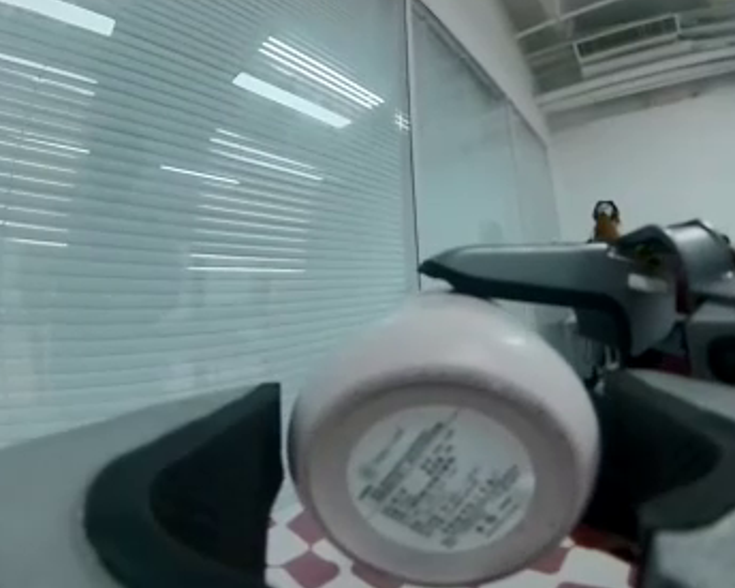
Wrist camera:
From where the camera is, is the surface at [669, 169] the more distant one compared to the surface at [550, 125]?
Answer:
No.
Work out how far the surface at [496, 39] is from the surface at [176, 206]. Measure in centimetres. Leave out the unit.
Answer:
237
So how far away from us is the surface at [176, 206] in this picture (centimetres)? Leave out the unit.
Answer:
53
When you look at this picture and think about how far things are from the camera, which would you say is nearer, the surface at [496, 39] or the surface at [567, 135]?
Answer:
surface at [496, 39]
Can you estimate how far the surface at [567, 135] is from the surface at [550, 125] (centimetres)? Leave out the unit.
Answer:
24
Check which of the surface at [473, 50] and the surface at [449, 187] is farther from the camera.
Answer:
surface at [473, 50]
